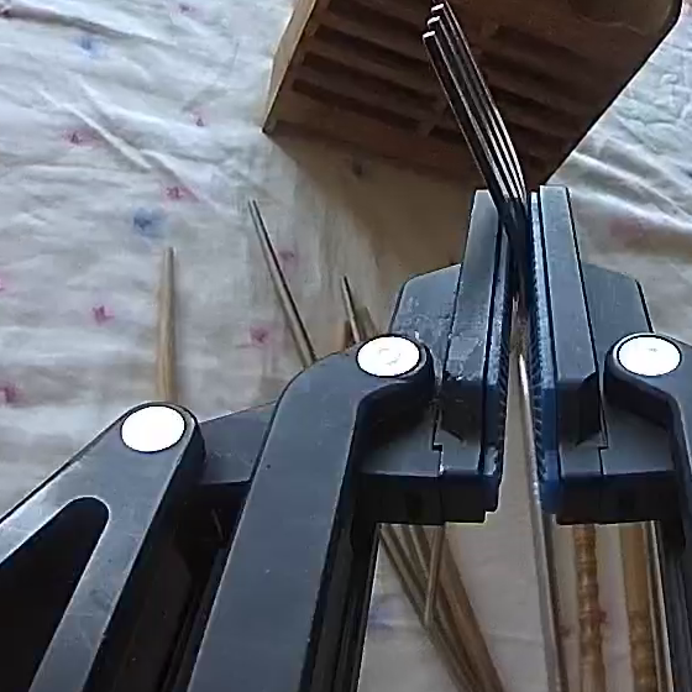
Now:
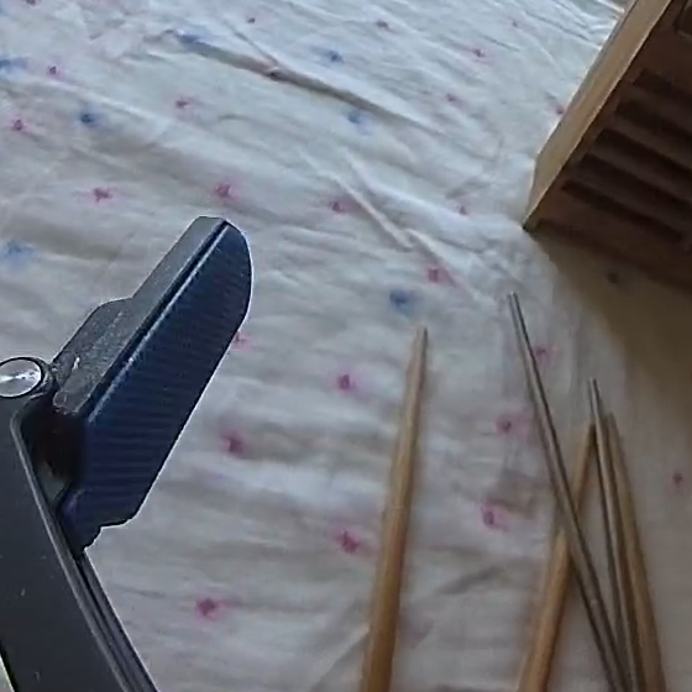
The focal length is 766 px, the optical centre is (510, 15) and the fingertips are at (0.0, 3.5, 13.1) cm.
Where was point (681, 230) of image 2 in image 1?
[416, 117]
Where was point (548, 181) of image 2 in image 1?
[278, 80]
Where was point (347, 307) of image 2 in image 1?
[95, 238]
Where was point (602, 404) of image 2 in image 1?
[354, 299]
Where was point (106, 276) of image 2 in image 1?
out of view
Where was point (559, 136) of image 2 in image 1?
[288, 33]
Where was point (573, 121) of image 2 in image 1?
[297, 18]
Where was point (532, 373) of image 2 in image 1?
[279, 279]
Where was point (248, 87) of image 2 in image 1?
out of view
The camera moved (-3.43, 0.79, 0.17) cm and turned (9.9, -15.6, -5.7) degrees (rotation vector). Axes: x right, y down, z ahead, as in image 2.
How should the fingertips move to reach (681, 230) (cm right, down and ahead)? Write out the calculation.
Same point in image 1: (416, 117)
Lens distortion: too large to triangulate
Estimated depth ≈ 32.4 cm
Right of the camera ≈ 7.6 cm
Down from the camera ≈ 9.5 cm
From the fingertips = (right, down, depth) − fingertips = (7.6, 9.5, 32.4) − (0.0, 3.5, 13.1) = (7.6, 6.0, 19.3) cm
Between the fingers? no
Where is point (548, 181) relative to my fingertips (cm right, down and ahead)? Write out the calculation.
Same point in image 1: (278, 80)
Lens distortion: too large to triangulate
Estimated depth ≈ 33.3 cm
Right of the camera = (x − centre x) × depth ÷ focal length = (548 − 510) × 33.3 ÷ 766 = 1.7 cm
Down from the camera = (y − centre y) × depth ÷ focal length = (181 − 15) × 33.3 ÷ 766 = 7.2 cm
From the fingertips = (right, down, depth) − fingertips = (1.7, 7.2, 33.3) − (0.0, 3.5, 13.1) = (1.7, 3.7, 20.2) cm
Between the fingers? no
